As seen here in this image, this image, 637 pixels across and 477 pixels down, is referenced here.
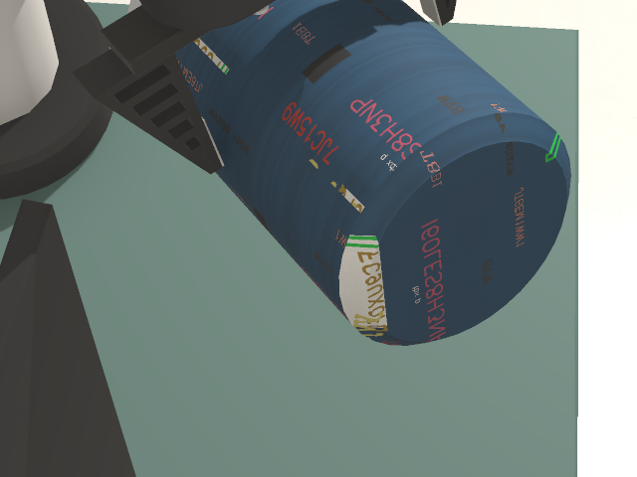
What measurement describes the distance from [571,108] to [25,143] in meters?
0.311

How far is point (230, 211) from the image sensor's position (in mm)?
945

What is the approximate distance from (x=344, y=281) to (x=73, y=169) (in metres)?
0.491

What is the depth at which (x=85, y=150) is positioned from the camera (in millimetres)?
949

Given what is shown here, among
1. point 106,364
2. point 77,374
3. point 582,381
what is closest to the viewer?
point 77,374

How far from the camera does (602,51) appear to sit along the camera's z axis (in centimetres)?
206.9

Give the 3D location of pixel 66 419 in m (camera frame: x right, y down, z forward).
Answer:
(-0.075, 0.054, 0.500)

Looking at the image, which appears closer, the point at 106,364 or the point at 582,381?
the point at 106,364

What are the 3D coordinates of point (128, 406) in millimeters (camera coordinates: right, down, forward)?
(-100, 89, 892)

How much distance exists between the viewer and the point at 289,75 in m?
0.508

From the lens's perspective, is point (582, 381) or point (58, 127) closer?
point (58, 127)

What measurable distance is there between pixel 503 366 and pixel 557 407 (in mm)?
36

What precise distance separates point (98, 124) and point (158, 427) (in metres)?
0.179

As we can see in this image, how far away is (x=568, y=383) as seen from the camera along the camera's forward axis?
2.943ft

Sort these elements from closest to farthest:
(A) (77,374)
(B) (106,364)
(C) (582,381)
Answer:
1. (A) (77,374)
2. (B) (106,364)
3. (C) (582,381)

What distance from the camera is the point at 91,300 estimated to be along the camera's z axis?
3.019 ft

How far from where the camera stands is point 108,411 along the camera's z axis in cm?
55.9

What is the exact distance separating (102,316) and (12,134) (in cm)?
11.2

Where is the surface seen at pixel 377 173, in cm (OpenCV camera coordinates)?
(1.7, -1.8, 47.5)

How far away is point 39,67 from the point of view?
91.4 cm

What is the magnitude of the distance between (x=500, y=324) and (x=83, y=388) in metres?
0.433

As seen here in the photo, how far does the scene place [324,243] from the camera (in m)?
0.488

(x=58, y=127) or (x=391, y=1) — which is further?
(x=58, y=127)
